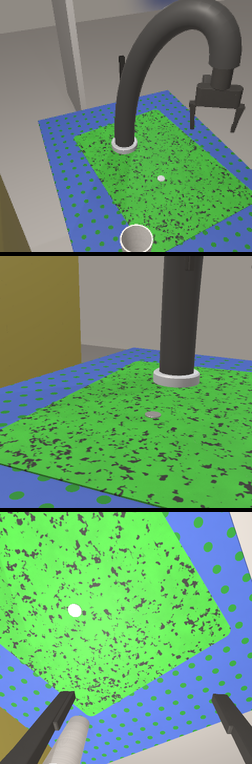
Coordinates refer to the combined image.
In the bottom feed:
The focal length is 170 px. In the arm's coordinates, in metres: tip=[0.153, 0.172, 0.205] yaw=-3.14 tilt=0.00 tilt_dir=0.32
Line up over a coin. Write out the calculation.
Coin: at (74, 610)
Spot straight below the gripper: (145, 613)
Offset right in the picture ≈ -0.123 m
Offset up in the picture ≈ 0.003 m
Picture right, in the arm's axes = (cos(yaw), sin(yaw)) = (cos(-3.14), sin(-3.14)) = (-1.000, -0.002)
Picture up, in the arm's axes = (-sin(yaw), cos(yaw)) = (0.002, -1.000)
Move = offset right * picture right + offset up * picture up = -0.123 * (-1.000, -0.002) + 0.003 * (0.002, -1.000) = (0.123, -0.003) m
Goal = tip + move = (0.153, 0.172) + (0.123, -0.003) = (0.276, 0.169) m
Distance to move = sqrt(0.123^2 + (-0.003)^2) = 0.123 m
Already lined up (within 0.02 m)? 0.123 >= 0.02, so no
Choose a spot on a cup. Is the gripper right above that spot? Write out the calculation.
Cup: at (70, 743)
Spot straight below the gripper: (145, 613)
Offset right in the picture ≈ -0.144 m
Offset up in the picture ≈ -0.250 m
Picture right, in the arm's axes = (cos(yaw), sin(yaw)) = (cos(-3.14), sin(-3.14)) = (-1.000, -0.002)
Picture up, in the arm's axes = (-sin(yaw), cos(yaw)) = (0.002, -1.000)
Move = offset right * picture right + offset up * picture up = -0.144 * (-1.000, -0.002) + (-0.250) * (0.002, -1.000) = (0.143, 0.250) m
Goal = tip + move = (0.153, 0.172) + (0.143, 0.250) = (0.296, 0.422) m
Distance to move = sqrt(0.143^2 + 0.250^2) = 0.288 m
Lined up (within 0.02 m)? 0.288 >= 0.02, so no
